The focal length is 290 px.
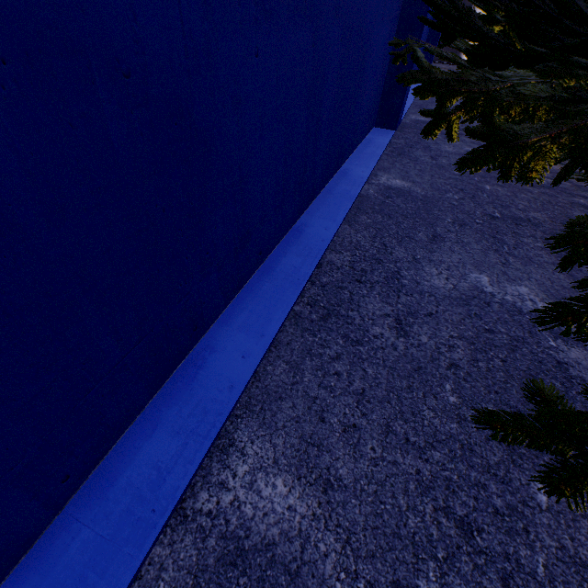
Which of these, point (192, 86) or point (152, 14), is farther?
point (192, 86)

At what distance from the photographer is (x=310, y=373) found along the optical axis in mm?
2188

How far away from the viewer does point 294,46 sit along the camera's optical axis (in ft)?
7.27

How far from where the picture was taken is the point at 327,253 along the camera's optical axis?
3.29 meters

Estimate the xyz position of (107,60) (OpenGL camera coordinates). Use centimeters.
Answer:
(-65, 81, -102)

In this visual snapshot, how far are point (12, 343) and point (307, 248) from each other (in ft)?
8.48

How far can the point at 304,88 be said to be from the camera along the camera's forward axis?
103 inches

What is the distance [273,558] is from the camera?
1.44 meters

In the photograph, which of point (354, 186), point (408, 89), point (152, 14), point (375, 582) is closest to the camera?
point (152, 14)

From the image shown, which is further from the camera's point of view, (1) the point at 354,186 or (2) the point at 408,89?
(2) the point at 408,89

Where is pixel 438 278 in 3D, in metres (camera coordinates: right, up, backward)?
(1.52, 0.16, -3.09)

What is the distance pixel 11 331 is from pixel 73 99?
0.81 meters

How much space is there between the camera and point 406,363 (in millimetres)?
2305

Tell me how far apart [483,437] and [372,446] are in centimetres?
76

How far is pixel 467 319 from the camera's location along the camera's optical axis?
2.69 metres

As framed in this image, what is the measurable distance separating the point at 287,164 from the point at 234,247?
106 cm

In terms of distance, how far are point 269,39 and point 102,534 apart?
2.95 m

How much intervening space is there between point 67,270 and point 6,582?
1428 millimetres

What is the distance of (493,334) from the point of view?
8.45 ft

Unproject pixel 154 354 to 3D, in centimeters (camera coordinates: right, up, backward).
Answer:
(-85, -37, -179)

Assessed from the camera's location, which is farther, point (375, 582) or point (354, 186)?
point (354, 186)

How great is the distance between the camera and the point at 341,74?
11.4 ft

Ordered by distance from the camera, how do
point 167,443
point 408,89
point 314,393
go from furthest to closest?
point 408,89, point 314,393, point 167,443
